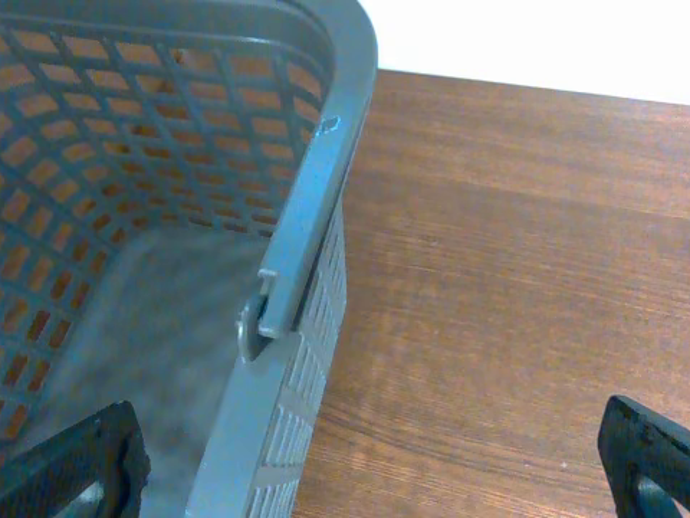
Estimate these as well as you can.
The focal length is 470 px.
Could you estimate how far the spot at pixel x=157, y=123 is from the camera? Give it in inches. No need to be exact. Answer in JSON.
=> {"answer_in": 14}
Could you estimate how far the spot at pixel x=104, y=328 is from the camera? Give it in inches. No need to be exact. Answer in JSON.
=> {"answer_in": 17}
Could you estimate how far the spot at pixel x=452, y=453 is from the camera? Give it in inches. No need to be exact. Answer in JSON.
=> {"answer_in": 15}
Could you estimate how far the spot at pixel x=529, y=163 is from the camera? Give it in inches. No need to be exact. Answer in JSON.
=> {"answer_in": 19}
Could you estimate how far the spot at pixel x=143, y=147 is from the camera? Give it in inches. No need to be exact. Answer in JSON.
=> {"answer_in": 15}
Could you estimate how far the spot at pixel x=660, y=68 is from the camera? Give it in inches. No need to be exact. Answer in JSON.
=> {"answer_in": 18}
